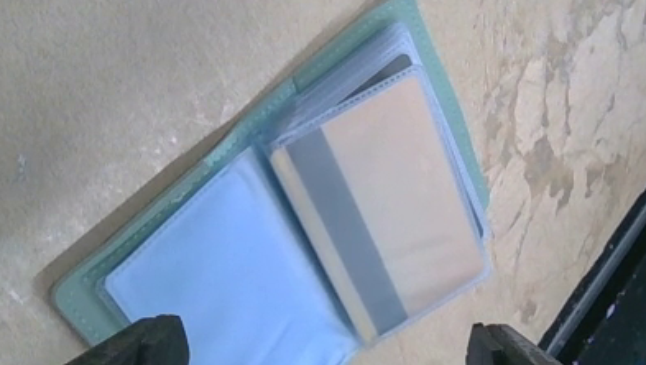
The z-distance from the camera to the surface at (112, 112) is 20 centimeters.
From the viewpoint of this photo, the surface at (334, 332) is 26 centimeters away.
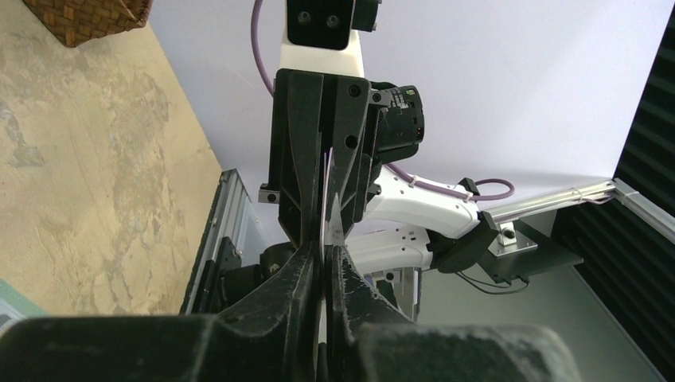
The z-distance from the camera to the surface at (240, 192) is 77 centimeters.
From the viewpoint of this photo, the surface at (280, 308) is 8 centimeters away.
